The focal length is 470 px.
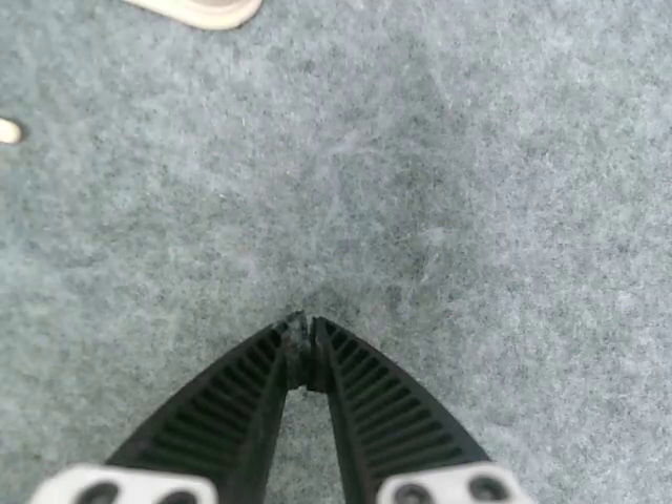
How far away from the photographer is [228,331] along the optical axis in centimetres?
13.9

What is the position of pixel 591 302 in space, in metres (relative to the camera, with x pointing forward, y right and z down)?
(0.185, 0.095, 0.020)

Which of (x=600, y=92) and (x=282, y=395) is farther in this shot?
(x=600, y=92)

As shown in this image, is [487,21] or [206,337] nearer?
[206,337]

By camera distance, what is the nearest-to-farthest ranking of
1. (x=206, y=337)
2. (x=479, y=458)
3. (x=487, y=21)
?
(x=479, y=458) < (x=206, y=337) < (x=487, y=21)

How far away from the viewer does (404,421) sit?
9.1 centimetres

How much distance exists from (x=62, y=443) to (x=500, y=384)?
13.5cm

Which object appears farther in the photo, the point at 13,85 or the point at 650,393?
the point at 650,393

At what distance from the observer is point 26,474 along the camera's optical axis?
11.9cm

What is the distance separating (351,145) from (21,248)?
3.91 inches

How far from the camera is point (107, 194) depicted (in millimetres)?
133

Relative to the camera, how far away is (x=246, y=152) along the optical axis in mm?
147

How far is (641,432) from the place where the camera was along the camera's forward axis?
0.186 meters

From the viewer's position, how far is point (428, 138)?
0.550ft

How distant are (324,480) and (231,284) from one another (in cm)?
6.5

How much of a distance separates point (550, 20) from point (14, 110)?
19.2 cm

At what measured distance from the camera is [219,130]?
0.146 m

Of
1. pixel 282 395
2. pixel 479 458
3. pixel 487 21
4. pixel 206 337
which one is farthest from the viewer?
pixel 487 21

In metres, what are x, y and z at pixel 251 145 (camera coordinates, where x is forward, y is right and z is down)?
(0.148, -0.030, -0.033)

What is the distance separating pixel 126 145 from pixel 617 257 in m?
0.184

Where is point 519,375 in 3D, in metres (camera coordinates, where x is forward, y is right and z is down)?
(0.170, 0.062, 0.044)

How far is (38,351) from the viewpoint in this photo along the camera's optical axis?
0.404 feet

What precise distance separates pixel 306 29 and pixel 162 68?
49 millimetres
